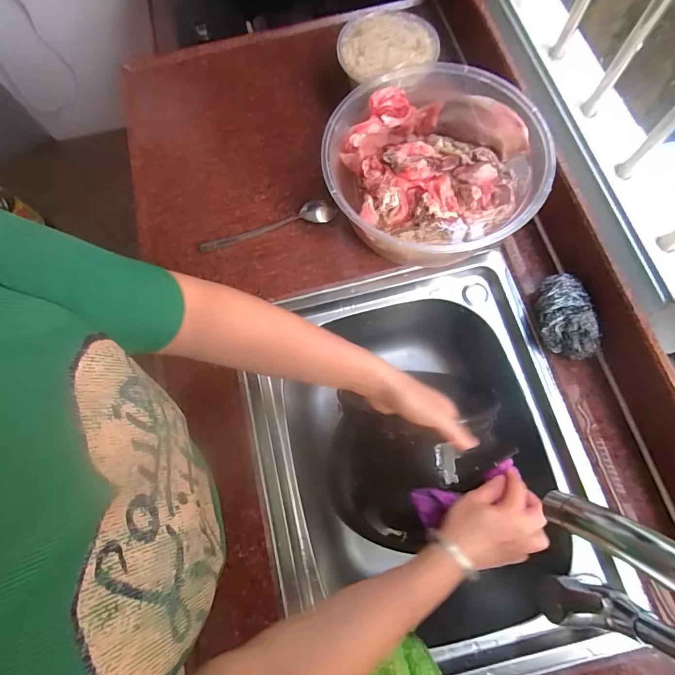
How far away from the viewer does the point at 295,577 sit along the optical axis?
0.47 m

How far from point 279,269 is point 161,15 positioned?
104.6 cm

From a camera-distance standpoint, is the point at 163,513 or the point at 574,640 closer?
the point at 163,513

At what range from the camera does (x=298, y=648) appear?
33.2cm

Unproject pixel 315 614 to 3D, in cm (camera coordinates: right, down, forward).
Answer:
(-2.0, 25.3, 35.6)

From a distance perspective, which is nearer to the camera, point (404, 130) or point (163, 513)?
point (163, 513)

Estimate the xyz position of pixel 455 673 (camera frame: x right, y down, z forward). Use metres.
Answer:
(0.129, 0.368, 0.427)

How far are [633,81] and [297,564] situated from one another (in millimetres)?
2015

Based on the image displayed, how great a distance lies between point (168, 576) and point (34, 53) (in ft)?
5.41

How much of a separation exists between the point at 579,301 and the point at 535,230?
0.14 metres

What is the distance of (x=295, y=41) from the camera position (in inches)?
26.07

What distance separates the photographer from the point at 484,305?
1.896 ft

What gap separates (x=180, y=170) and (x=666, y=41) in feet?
5.81

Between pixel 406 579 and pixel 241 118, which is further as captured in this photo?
pixel 241 118

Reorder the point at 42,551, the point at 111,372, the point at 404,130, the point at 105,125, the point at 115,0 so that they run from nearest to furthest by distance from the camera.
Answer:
the point at 42,551 < the point at 111,372 < the point at 404,130 < the point at 115,0 < the point at 105,125

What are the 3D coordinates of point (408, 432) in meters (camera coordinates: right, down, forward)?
(0.082, 0.110, 0.451)

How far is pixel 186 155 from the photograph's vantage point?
0.64m

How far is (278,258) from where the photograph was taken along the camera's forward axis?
57.9 cm

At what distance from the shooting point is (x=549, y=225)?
0.62m

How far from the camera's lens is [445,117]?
52.3 centimetres

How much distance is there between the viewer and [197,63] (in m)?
0.69

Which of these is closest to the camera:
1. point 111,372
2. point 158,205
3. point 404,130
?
point 111,372

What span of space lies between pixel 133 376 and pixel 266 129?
0.55 m
